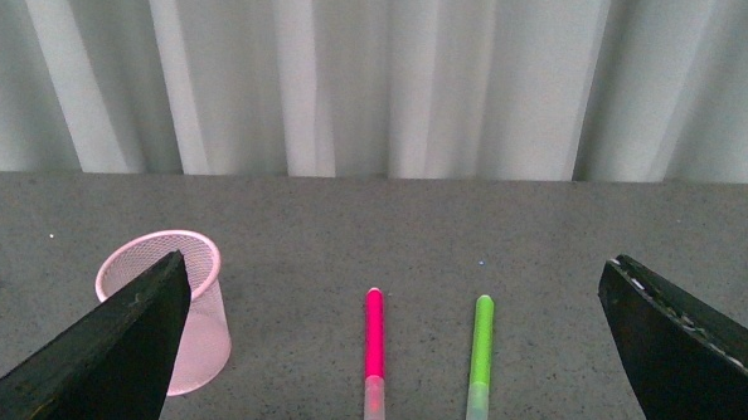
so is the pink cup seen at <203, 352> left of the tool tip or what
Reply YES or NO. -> YES
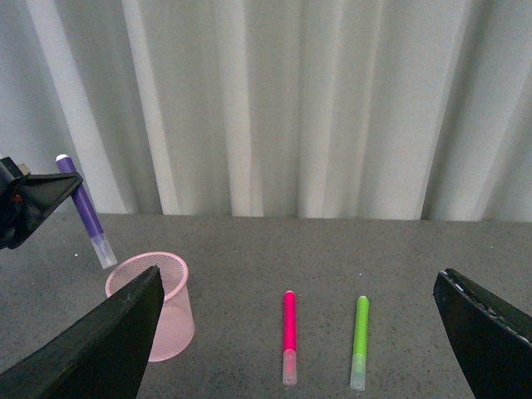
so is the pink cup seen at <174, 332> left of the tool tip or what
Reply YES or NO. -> YES
